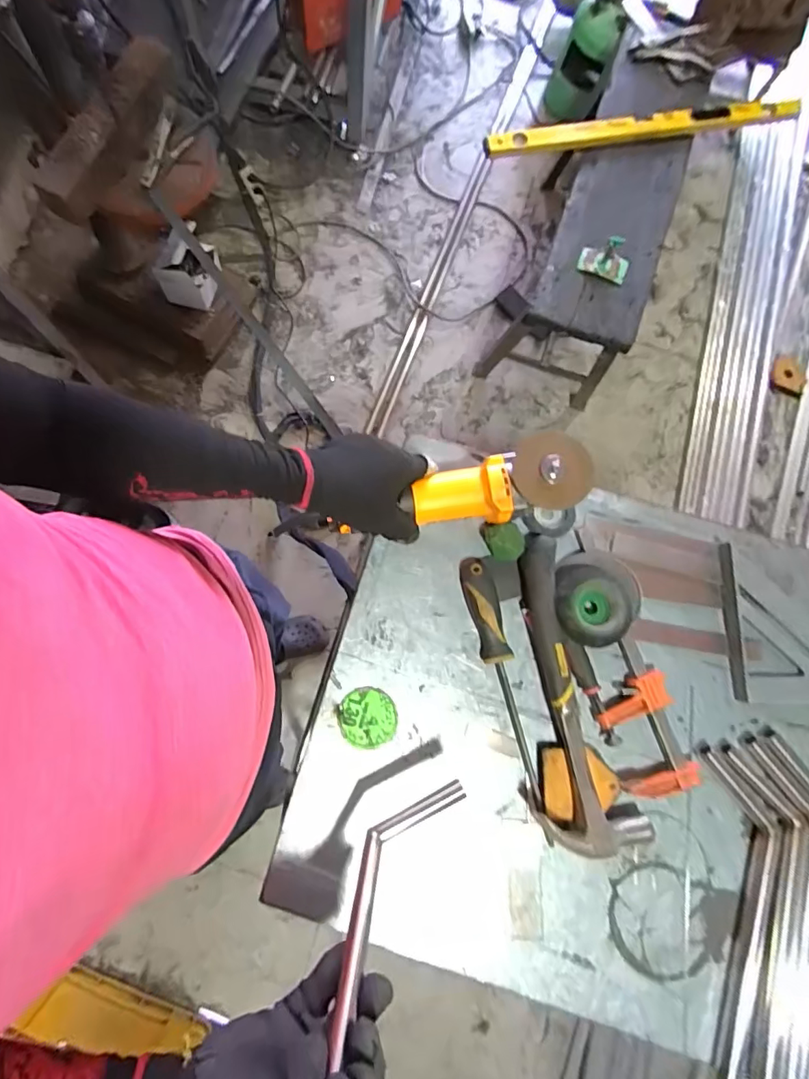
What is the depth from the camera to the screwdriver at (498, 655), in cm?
55.0
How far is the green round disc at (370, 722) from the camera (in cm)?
55.7
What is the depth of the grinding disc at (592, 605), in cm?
56.1
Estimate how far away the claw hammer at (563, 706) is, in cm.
53.6
